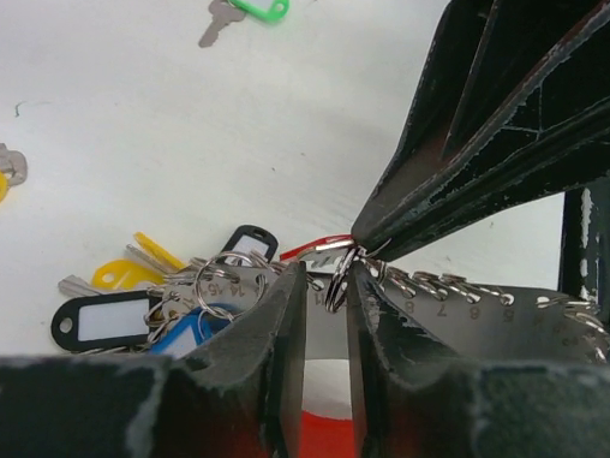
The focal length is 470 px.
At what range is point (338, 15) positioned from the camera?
1.090 ft

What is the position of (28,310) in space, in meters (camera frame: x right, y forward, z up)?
(-0.116, 0.203, -0.034)

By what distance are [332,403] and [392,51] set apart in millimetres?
240

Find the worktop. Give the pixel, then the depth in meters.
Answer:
(121, 78), 0.271 meters

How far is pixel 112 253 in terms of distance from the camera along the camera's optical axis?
8.70 inches

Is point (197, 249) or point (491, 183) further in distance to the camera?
point (197, 249)

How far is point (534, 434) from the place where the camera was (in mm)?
30

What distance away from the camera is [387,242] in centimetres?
13.0

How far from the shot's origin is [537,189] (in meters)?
0.104

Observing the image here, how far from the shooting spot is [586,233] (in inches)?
10.78

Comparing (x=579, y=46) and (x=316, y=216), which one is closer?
(x=579, y=46)

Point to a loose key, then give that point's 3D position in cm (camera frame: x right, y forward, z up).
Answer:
(244, 6), at (-4.1, 31.1, 14.9)

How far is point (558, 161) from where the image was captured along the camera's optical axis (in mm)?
98

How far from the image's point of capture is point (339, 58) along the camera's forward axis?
310 mm

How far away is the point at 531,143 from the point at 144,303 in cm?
16.2

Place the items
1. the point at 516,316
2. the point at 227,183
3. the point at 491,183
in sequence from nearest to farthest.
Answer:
the point at 491,183
the point at 516,316
the point at 227,183

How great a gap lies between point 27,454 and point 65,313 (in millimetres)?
187

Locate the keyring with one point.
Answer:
(336, 273)

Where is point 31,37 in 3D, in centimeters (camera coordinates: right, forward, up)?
(-15.8, 27.4, 11.1)
